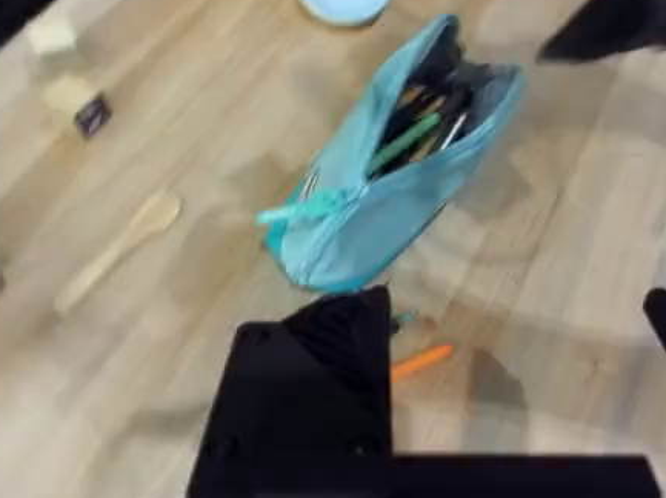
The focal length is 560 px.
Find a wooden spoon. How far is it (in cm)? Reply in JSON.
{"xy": [156, 215], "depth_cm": 40.8}
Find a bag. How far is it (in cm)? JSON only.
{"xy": [354, 217], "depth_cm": 34.3}
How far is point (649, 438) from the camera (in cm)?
41.2
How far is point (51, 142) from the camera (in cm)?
42.0
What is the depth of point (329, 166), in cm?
37.1
